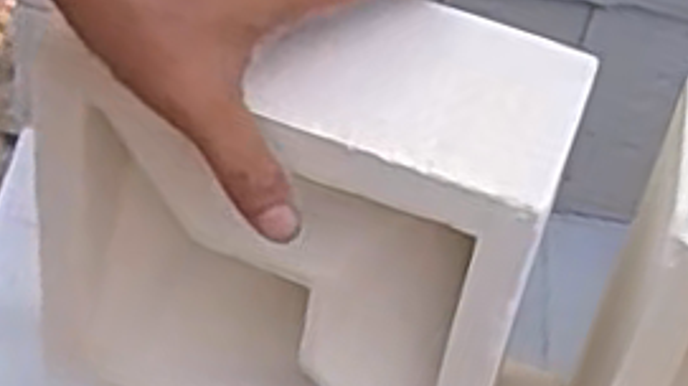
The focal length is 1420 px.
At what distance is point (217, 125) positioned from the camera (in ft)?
1.587

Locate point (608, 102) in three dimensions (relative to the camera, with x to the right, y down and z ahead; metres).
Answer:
(0.184, -0.063, 0.984)

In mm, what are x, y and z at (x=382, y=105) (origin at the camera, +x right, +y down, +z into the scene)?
(14, -32, 522)

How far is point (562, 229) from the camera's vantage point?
1060 millimetres

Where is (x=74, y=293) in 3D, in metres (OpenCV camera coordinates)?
(-0.114, 0.043, 0.607)

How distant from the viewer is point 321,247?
1.814 ft

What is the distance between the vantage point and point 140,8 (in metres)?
0.464

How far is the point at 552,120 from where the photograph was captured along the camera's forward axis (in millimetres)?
529

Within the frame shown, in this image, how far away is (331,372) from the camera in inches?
23.28

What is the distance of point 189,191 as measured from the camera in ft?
1.771

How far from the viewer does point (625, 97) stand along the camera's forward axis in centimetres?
97.6

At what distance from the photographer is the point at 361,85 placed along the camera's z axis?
531 millimetres
